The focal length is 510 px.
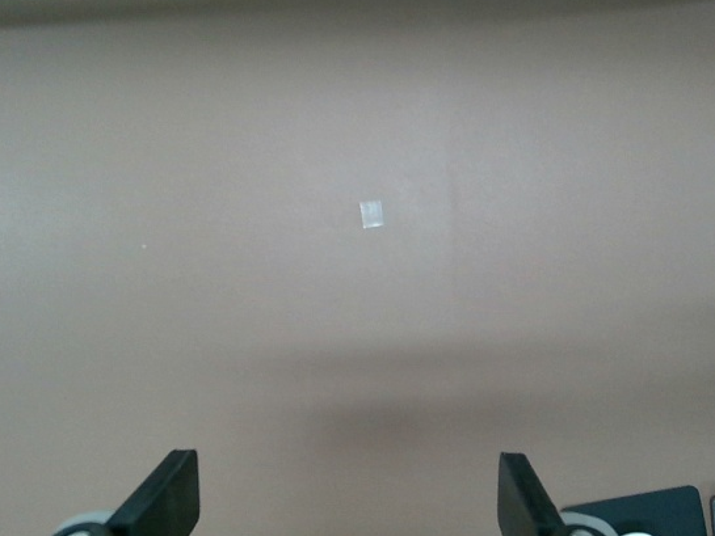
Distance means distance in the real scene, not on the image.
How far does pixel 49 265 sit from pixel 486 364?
1.781 ft

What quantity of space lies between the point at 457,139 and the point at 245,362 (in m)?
0.360

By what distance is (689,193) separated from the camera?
547 mm

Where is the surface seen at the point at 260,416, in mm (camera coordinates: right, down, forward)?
(-116, 178, 615)

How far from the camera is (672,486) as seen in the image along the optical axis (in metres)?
0.561

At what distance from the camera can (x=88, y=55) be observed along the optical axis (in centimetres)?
62.2

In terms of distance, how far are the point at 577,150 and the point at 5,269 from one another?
70.1 centimetres

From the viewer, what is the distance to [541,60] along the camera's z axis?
56.0 centimetres

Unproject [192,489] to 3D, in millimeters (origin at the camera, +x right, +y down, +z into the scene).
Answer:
(-47, 64, 148)

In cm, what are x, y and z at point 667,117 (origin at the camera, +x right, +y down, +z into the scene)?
(34.4, -16.8, 54.6)

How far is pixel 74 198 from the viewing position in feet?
2.072

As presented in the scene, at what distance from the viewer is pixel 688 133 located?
1.786 ft

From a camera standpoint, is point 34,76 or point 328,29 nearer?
point 328,29

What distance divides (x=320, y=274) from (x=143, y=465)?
326mm

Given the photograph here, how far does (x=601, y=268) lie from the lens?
0.562m

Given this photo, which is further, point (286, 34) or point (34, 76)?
point (34, 76)

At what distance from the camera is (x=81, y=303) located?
2.086ft

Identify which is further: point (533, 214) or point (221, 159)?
point (221, 159)

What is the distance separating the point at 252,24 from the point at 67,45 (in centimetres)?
22.8

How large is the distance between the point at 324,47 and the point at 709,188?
1.514ft

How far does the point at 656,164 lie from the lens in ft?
1.804
